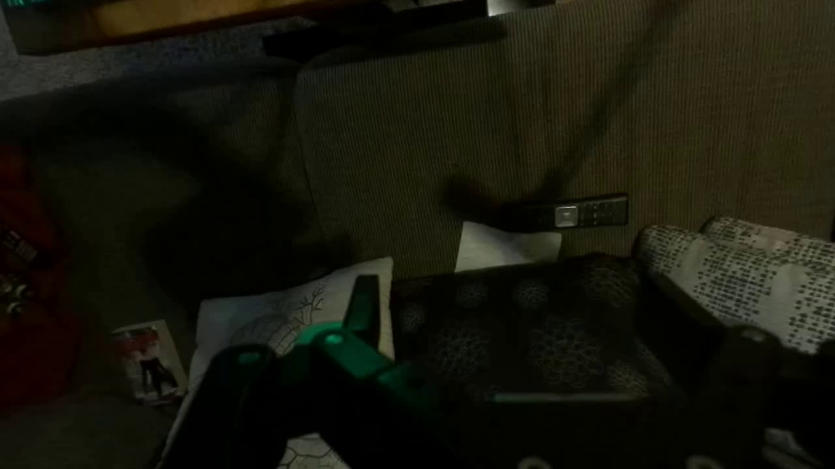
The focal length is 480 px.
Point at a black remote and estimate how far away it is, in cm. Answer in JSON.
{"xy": [590, 212], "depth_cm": 74.9}
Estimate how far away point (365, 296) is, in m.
0.14
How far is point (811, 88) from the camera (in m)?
0.66
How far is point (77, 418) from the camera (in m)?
0.94
